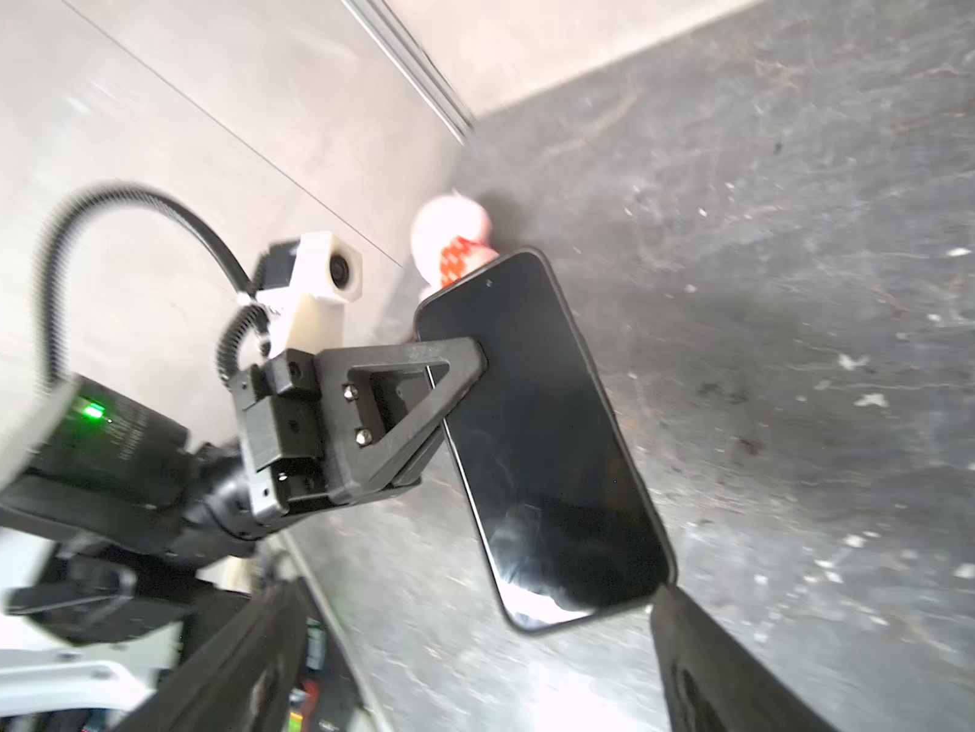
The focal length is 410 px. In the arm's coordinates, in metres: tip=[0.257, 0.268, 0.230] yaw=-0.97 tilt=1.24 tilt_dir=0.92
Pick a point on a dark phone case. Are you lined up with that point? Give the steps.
Dark phone case: pixel (522, 252)
Spot straight below the gripper: (750, 661)
Offset right in the image ≈ 0.003 m
Offset up in the image ≈ 0.140 m
Image right, in the arm's axes = (cos(yaw), sin(yaw)) = (cos(-0.97), sin(-0.97)) = (0.565, -0.825)
Image up, in the arm's axes = (-sin(yaw), cos(yaw)) = (0.825, 0.565)
Move = offset right × image right + offset up × image up = 0.003 × (0.565, -0.825) + 0.140 × (0.825, 0.565) = (0.117, 0.077) m
New position = tip + move = (0.257, 0.268) + (0.117, 0.077) = (0.374, 0.345) m
Length of the move = √(0.117² + 0.077²) = 0.140 m
Lined up (within 0.02 m)? 0.140 ≥ 0.02, so no
